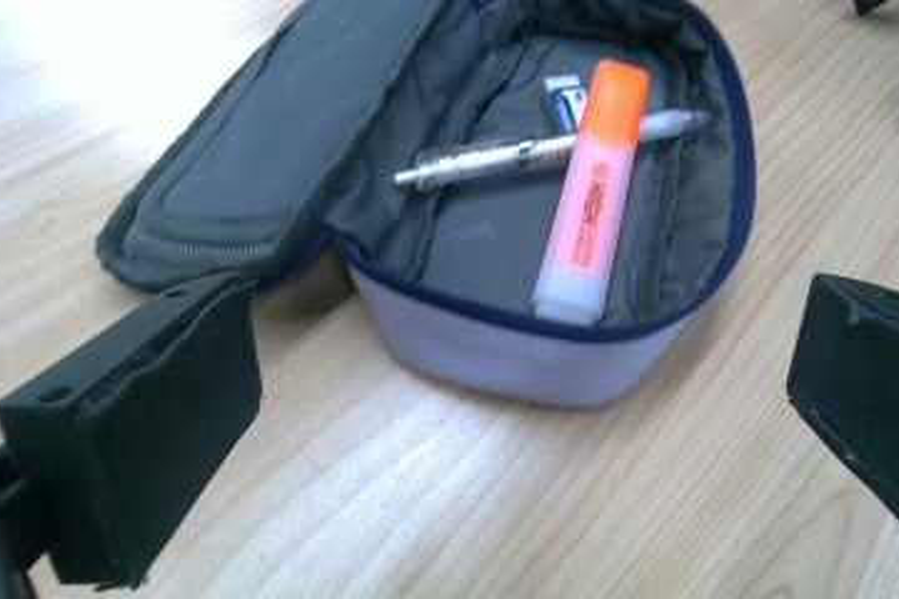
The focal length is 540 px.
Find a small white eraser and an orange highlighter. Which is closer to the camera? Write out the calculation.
Small white eraser: at (568, 101), depth ≈ 25.5 cm
Orange highlighter: at (593, 188), depth ≈ 20.7 cm
Comparison: 20.7 < 25.5
Closer: orange highlighter
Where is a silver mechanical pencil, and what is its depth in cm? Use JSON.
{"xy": [535, 150], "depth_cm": 22.9}
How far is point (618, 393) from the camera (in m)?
0.19
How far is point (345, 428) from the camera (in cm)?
18.8
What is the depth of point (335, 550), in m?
0.17
